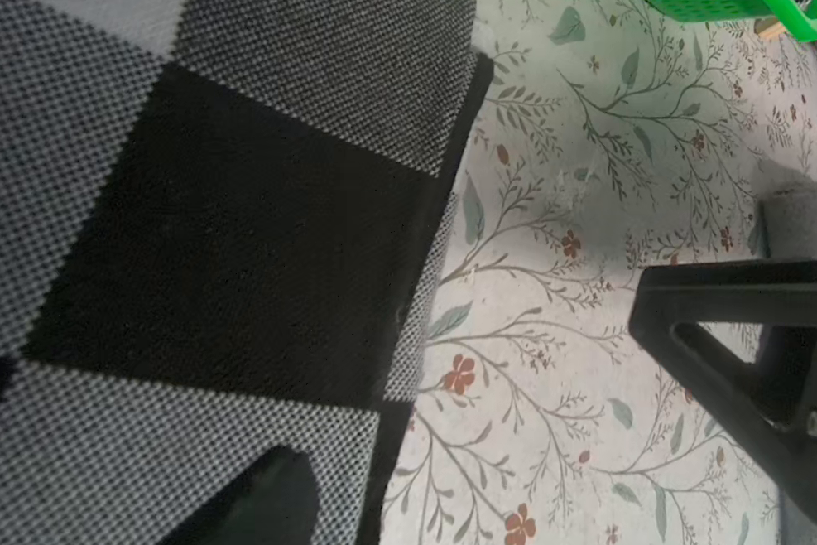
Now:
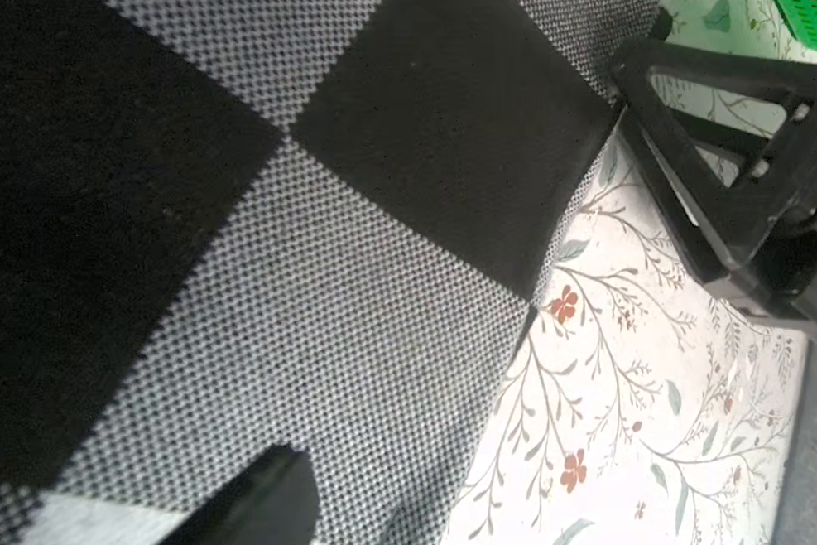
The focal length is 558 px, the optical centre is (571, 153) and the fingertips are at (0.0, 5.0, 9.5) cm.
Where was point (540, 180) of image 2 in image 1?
[370, 280]
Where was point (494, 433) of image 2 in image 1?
[407, 531]
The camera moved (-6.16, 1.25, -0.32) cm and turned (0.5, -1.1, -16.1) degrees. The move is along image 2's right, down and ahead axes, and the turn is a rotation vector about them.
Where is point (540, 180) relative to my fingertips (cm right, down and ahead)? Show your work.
In image 1: (370, 280)
Lens distortion: small
Without the rotation = (370, 280) rotated by (-0.5, 1.1, 16.1) degrees = (354, 225)
Disparity in x = 354 - 540 = -186 px
Pixels from centre = 354 - 571 = -217 px
Depth = (focal length * move right - pixels from centre * move ahead) / disparity = (558 * (-6.16) - (-217) * (-0.32)) / (-186) = (-3437.28 - 69.44) / (-186) = -3506.72 / (-186) = 18.9 cm
Right of the camera = (x - centre x) * depth / focal length = (540 - 571) * 18.9 / 558 = -1.1 cm
Down from the camera = (y - centre y) * depth / focal length = (180 - 153) * 18.9 / 558 = 0.9 cm
Offset = (right, down, depth) - fingertips = (-1.1, 0.9, 18.9) - (0.0, 5.0, 9.5) = (-1.1, -4.1, 9.4) cm
If I closed now, would that point be between the fingertips? no
